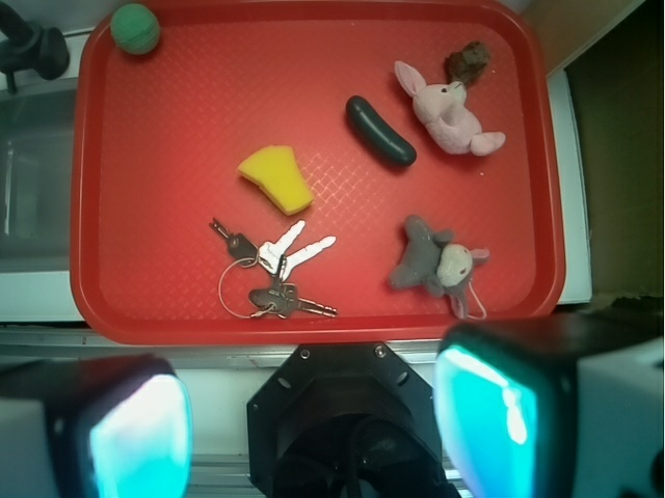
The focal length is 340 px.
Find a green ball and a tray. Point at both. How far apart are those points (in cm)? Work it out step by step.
Green ball: pixel (136, 27), depth ≈ 26.6 cm
Tray: pixel (157, 323), depth ≈ 27.5 cm
Difference in the image plane ≈ 24.5 cm
Depth difference = 27.5 - 26.6 = 0.9 cm
Straight-line distance = sqrt(difference in the image plane^2 + depth difference^2) = sqrt(24.5^2 + 0.9^2) = 24.5 cm
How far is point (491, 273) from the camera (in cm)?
29.0
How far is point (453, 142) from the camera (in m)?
0.267
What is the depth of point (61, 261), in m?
0.283
